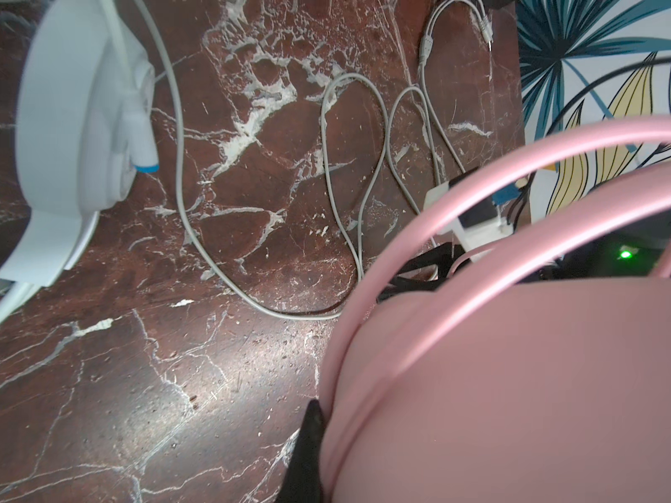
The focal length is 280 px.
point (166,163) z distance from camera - 0.21m
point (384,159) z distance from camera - 0.34m
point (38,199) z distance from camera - 0.12m
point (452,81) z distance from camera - 0.41m
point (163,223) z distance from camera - 0.21m
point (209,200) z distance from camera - 0.23m
